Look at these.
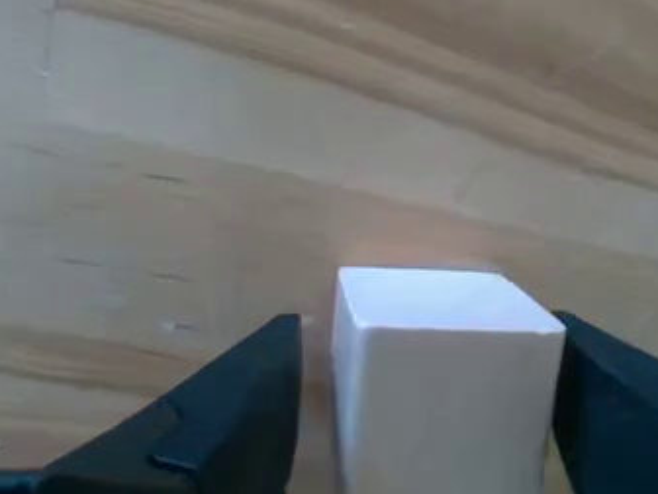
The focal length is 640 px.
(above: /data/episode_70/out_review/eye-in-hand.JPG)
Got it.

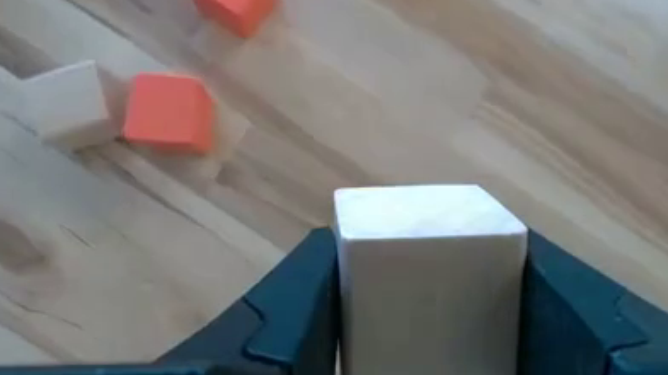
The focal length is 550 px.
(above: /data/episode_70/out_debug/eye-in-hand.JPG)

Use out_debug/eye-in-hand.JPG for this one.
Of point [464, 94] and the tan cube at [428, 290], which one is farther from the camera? point [464, 94]
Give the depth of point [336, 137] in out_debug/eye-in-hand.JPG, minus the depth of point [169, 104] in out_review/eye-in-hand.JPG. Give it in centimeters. 16.8 cm
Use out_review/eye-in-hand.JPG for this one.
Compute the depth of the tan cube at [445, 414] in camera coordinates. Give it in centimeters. 8.6 cm
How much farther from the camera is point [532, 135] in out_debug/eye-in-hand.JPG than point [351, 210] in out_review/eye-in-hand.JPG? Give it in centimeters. 16.3 cm
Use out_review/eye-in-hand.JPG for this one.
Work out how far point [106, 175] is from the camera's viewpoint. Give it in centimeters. 10.7 cm
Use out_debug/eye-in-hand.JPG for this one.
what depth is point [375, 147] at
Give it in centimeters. 27.2 cm
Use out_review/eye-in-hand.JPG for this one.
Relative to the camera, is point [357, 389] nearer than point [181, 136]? yes
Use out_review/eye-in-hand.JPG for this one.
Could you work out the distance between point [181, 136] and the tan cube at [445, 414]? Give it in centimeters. 6.1 cm
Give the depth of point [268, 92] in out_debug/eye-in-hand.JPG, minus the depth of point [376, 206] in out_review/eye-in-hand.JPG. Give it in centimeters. 16.4 cm
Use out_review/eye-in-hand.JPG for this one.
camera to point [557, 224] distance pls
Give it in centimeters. 11.4 cm
